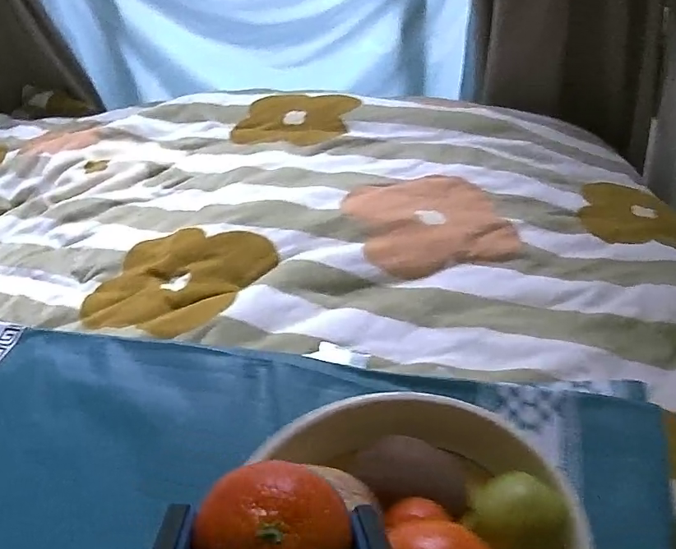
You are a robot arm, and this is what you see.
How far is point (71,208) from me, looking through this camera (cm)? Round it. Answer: 92 centimetres.
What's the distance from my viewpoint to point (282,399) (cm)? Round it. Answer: 33 centimetres.
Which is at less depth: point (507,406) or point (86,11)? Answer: Point (507,406).
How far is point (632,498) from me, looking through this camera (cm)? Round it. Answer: 26 centimetres.
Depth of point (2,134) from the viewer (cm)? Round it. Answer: 119 centimetres.
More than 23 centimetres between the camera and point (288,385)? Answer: Yep.
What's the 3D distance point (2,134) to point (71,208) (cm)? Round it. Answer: 58 centimetres.
